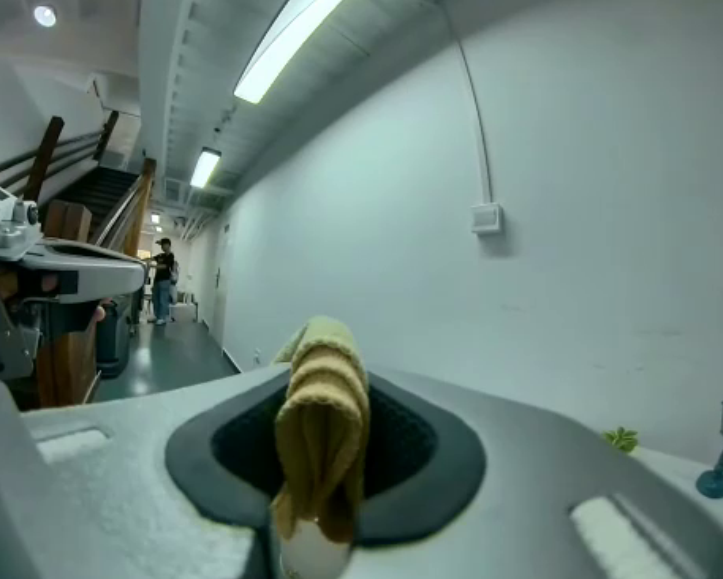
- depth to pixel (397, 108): 95.7 cm.
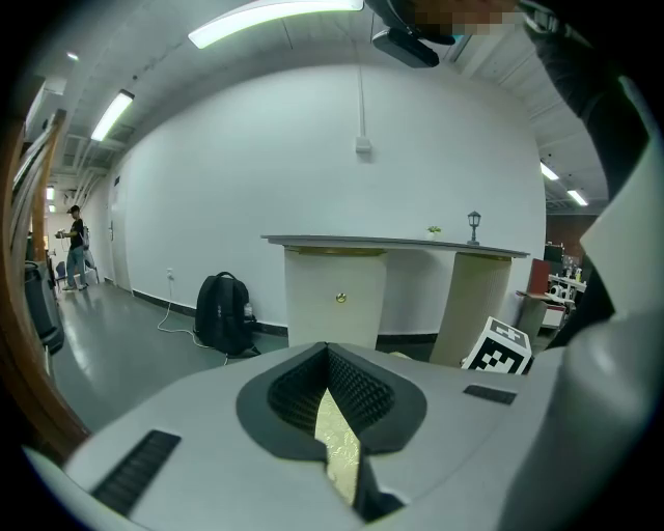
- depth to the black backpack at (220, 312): 86.3 cm.
